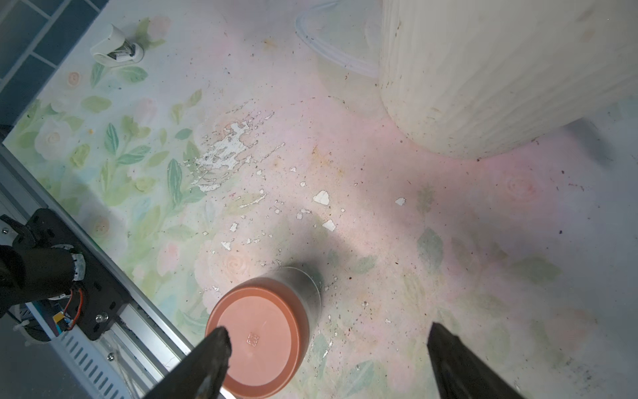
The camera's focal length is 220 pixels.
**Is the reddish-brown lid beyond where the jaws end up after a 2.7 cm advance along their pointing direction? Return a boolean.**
true

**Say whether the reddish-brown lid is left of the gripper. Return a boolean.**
true

